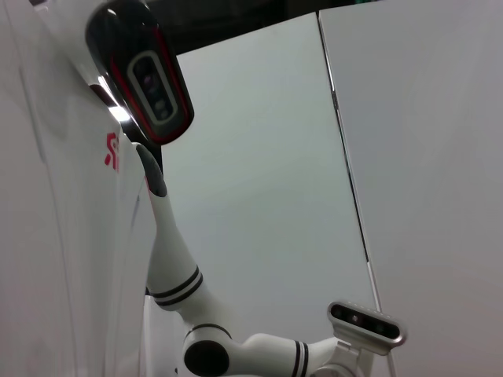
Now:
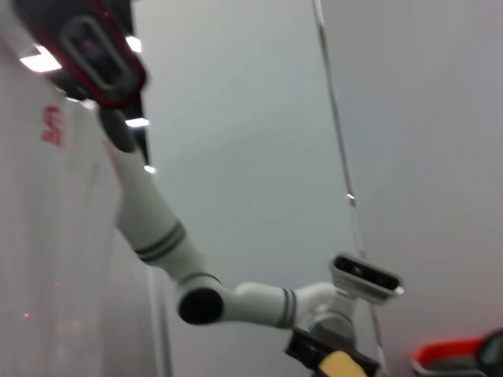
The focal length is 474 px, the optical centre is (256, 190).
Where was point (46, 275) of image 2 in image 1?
[100, 292]
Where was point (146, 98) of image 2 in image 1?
[166, 156]
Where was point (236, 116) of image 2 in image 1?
[253, 173]
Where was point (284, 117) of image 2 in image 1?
[300, 173]
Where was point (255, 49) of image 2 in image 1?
[272, 110]
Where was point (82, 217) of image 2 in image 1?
[127, 244]
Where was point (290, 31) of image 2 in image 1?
[305, 94]
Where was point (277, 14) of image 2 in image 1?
[293, 79]
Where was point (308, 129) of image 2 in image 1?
[323, 185]
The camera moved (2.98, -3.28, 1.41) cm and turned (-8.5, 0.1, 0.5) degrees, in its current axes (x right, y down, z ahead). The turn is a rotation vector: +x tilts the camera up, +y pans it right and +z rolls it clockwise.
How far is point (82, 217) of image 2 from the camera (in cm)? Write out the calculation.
Match in image 1: (127, 244)
Lens distortion: small
Corrected for the turn = (127, 244) rotated by (8.5, -0.1, -0.5) degrees = (127, 175)
Disparity in x = 127 − 82 = 45 px
Pixels from centre = 127 − 256 = -129 px
Depth = (focal length × move right − pixels from centre × move ahead) / disparity = (474 × 2.98 − (-129) × 1.41) / 45 = (1412.52 − (-181.89)) / 45 = 1594.41 / 45 = 35.4 cm
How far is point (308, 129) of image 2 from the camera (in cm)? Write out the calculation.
Match in image 1: (323, 185)
Lens distortion: small
Corrected for the turn = (323, 185) rotated by (8.5, -0.1, -0.5) degrees = (323, 113)
Disparity in y = 113 − 129 = -16 px
Pixels from centre = 113 − 190 = -77 px
Depth = (focal length × move down − pixels from centre × move ahead) / disparity = (474 × (-3.28) − (-77) × 1.41) / (-16) = (-1554.72 − (-108.57)) / (-16) = -1446.15 / (-16) = 90.4 cm
